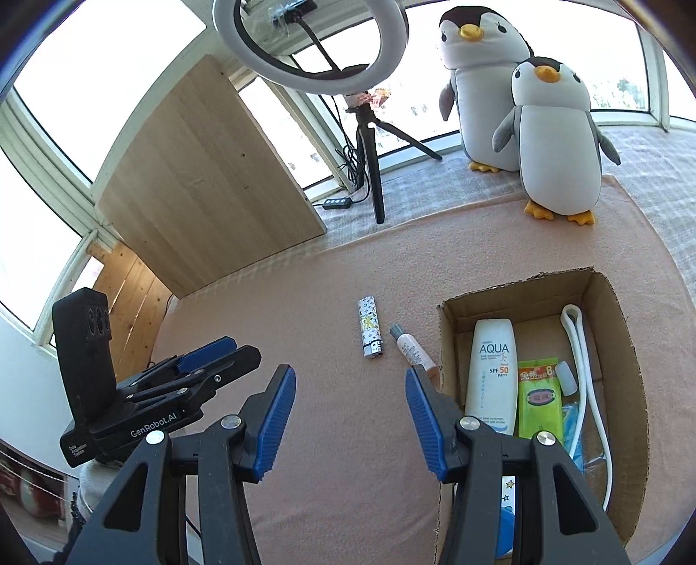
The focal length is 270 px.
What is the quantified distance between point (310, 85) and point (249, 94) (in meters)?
0.18

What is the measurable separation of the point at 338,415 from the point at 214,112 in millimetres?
500

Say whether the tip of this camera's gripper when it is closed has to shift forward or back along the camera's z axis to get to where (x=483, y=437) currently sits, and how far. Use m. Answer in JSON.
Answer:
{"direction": "back", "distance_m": 0.062}

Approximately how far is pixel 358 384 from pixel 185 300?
63.7cm

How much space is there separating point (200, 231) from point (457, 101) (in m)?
0.57

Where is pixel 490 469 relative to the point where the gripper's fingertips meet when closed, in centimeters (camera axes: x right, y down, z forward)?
(3.6, 0.8, -7.6)

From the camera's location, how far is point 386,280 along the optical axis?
0.36 m

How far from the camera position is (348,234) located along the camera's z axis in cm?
46.0

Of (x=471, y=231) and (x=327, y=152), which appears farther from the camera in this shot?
(x=327, y=152)

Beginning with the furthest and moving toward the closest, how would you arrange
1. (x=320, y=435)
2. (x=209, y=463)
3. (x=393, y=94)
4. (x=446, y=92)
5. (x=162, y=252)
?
(x=162, y=252), (x=393, y=94), (x=446, y=92), (x=320, y=435), (x=209, y=463)

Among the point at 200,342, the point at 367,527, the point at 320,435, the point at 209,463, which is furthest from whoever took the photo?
the point at 200,342

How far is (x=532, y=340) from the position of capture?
0.730 ft

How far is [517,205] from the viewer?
1.030 feet

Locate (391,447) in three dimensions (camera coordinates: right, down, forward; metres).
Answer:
(0.043, 0.150, 0.245)

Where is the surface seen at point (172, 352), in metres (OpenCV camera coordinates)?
(-0.460, 0.131, 0.583)

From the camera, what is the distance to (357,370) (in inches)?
12.37

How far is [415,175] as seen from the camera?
1.516ft

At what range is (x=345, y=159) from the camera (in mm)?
441

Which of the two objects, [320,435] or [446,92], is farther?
[446,92]

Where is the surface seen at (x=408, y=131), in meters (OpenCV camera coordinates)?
(0.120, -0.344, 0.454)

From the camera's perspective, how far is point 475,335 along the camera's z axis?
23.4 centimetres

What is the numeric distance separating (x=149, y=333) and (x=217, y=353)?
680 mm

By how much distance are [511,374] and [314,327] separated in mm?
268

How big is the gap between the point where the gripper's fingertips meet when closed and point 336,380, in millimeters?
201

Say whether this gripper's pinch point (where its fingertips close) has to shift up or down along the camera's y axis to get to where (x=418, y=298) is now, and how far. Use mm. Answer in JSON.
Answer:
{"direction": "up", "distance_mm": 40}

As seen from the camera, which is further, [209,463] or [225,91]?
[225,91]

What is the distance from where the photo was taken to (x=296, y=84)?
0.30 meters
